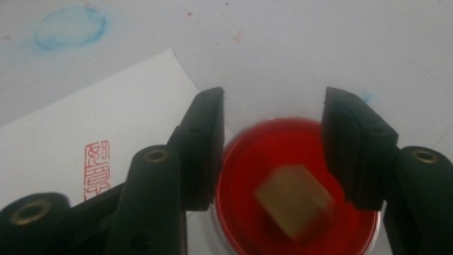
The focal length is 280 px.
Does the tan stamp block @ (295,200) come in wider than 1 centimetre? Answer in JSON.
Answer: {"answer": true}
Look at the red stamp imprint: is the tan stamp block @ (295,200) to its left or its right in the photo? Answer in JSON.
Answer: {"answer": "right"}
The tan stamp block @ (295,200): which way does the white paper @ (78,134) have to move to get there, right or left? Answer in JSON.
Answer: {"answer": "right"}
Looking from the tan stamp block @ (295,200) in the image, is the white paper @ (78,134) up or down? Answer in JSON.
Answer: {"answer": "up"}
